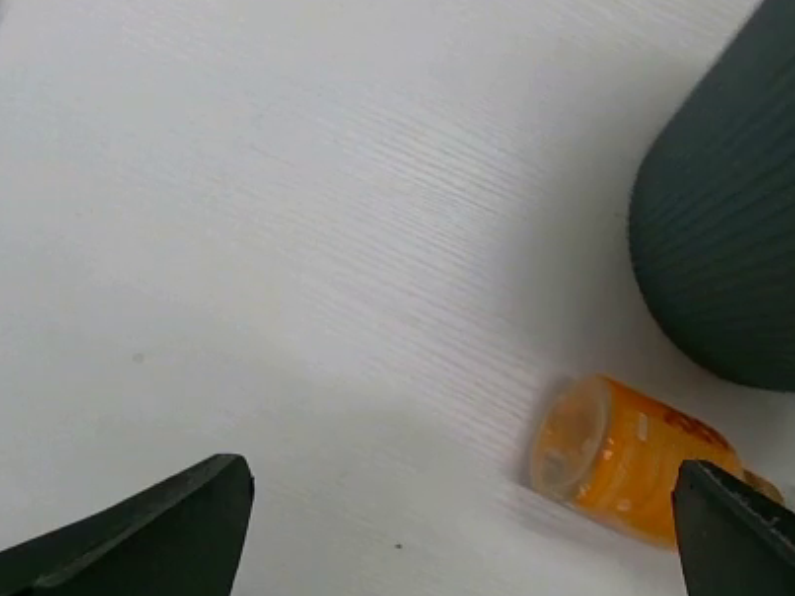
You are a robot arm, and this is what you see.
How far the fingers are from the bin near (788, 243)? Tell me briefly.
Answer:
The bin near (788, 243) lies roughly 0.137 m from the fingertips.
